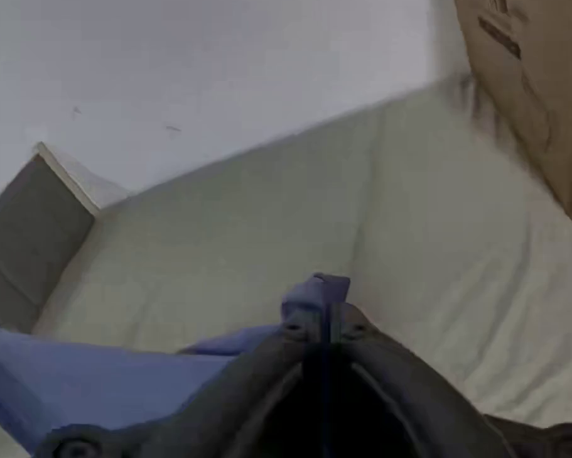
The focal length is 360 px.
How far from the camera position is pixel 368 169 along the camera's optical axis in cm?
79.2

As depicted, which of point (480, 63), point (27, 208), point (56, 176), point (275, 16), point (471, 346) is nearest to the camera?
point (471, 346)

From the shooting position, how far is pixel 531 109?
1.586 ft

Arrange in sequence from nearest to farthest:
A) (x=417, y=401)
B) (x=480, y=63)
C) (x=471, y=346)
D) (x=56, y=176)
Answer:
(x=417, y=401)
(x=471, y=346)
(x=480, y=63)
(x=56, y=176)

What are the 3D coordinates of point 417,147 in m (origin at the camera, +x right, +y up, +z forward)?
(0.299, 0.180, 0.756)

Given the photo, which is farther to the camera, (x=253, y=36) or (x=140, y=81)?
(x=140, y=81)

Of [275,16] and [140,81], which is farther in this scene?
[140,81]

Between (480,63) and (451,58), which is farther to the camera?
(451,58)

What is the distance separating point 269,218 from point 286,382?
2.517ft

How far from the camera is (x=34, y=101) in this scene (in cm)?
107.7

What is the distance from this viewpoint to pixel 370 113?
952 mm

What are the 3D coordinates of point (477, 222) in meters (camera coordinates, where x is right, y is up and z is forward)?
(0.327, 0.001, 0.556)

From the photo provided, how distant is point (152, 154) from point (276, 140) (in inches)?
18.05

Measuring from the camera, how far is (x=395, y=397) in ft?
0.225

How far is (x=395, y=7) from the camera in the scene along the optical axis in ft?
2.522

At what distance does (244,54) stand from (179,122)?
1.081ft

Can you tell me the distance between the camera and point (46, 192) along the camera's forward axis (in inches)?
47.91

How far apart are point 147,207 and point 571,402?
126.8 cm

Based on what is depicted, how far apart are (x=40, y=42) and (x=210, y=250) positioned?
0.915 meters

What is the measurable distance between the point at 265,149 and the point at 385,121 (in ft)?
1.277

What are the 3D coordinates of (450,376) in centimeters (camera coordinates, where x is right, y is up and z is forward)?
(21.1, -20.6, 42.4)

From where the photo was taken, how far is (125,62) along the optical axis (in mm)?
952

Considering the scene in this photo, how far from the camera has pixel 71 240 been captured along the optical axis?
1277mm
